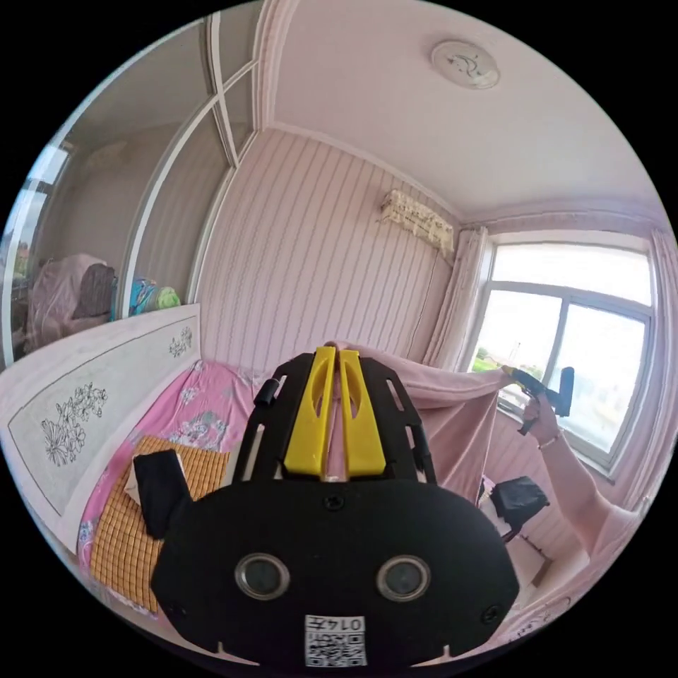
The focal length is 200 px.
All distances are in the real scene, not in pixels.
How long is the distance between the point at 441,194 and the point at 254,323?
3.492 m

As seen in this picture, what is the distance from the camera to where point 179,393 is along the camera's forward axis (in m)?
1.400

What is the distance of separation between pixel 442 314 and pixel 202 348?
3.560 meters

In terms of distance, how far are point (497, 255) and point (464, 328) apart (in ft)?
5.477

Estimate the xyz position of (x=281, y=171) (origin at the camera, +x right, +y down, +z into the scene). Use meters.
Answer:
(-0.735, -2.157, 1.834)

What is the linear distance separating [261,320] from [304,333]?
574 mm

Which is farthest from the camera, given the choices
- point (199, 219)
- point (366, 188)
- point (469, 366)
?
point (469, 366)

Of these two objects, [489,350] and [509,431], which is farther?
[489,350]

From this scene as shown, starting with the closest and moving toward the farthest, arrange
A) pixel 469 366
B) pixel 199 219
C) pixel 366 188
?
pixel 199 219 → pixel 366 188 → pixel 469 366

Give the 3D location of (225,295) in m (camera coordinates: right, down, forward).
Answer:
(-1.380, -0.607, 2.112)

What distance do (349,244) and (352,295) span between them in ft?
2.216

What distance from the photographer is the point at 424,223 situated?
2.400m

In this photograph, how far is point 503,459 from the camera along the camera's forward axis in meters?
1.737

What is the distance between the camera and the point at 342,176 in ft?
6.818

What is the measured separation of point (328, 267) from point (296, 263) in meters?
0.404

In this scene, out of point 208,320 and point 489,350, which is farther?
point 489,350

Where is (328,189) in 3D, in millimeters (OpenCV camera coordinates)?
(-163, -2008, 2089)

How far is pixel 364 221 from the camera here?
235.2 cm

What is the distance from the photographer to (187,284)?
6.046 feet

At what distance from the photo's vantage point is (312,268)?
234.1 cm

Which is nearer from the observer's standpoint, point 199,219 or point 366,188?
point 199,219

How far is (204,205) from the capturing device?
163.5 centimetres

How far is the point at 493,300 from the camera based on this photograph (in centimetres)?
267.2
